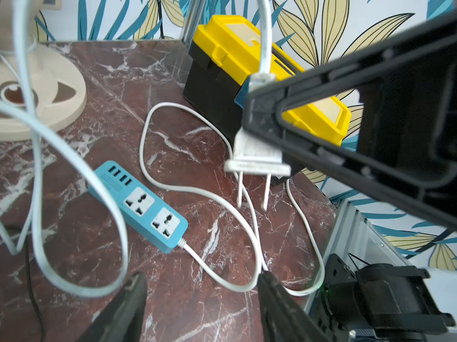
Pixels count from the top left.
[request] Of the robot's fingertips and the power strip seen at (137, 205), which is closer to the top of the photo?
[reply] the power strip seen at (137, 205)
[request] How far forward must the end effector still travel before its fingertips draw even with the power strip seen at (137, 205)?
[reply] 16.9 cm
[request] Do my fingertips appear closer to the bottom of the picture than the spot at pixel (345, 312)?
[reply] no
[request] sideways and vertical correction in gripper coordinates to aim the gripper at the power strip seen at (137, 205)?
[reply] 9.4 cm left; 8.3 cm down
